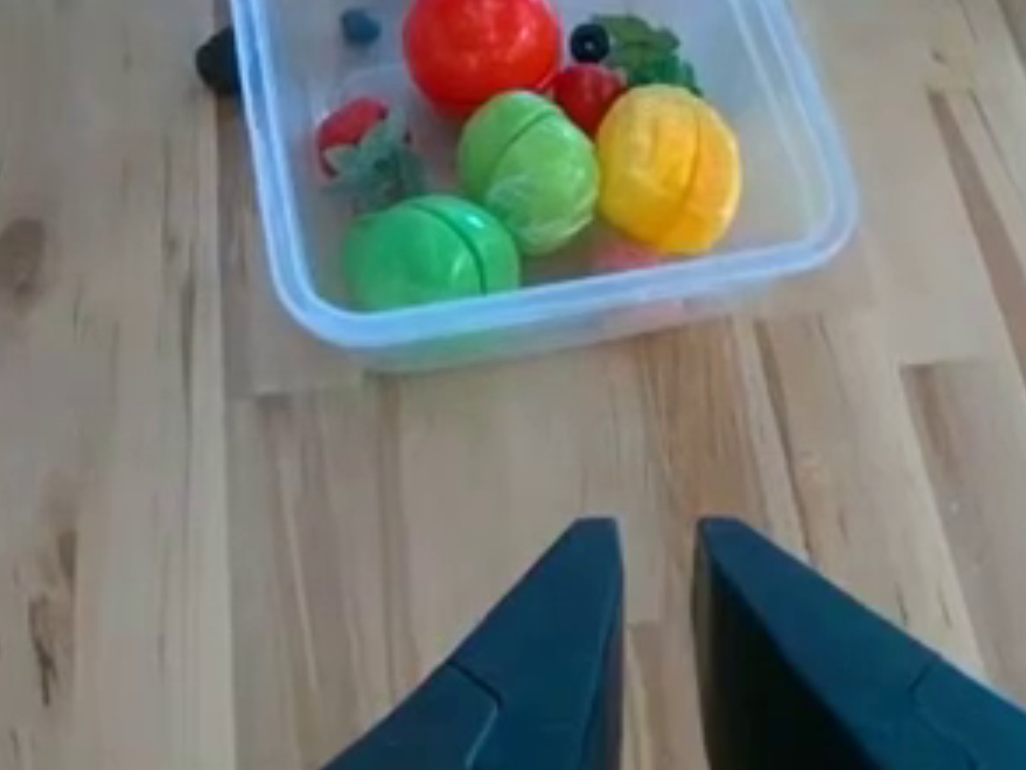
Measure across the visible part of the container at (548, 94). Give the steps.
True size ≈ 18.5 cm
Edge pixels: (249, 139), (806, 57)
Apparent size = √((806 − 249)² + (139 − 57)²) = 563 px
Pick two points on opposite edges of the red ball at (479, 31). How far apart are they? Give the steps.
True size ≈ 5.2 cm
Edge pixels: (407, 54), (551, 10)
Apparent size = √((551 − 407)² + (54 − 10)²) = 151 px
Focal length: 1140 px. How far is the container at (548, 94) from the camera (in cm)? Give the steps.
Distance = focal length × true size ÷ apparent size = 1140 × 18.5 ÷ 563 = 37.5 cm
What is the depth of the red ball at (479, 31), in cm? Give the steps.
Distance = focal length × true size ÷ apparent size = 1140 × 5.2 ÷ 151 = 39.3 cm
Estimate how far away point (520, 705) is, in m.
0.068
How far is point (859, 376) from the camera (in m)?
0.403
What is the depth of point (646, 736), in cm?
34.0
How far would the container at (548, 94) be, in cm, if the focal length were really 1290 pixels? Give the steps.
Distance = focal length × true size ÷ apparent size = 1290 × 18.5 ÷ 563 = 42.4 cm
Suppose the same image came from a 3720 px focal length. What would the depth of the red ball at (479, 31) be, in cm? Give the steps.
Distance = focal length × true size ÷ apparent size = 3720 × 5.2 ÷ 151 = 128.1 cm
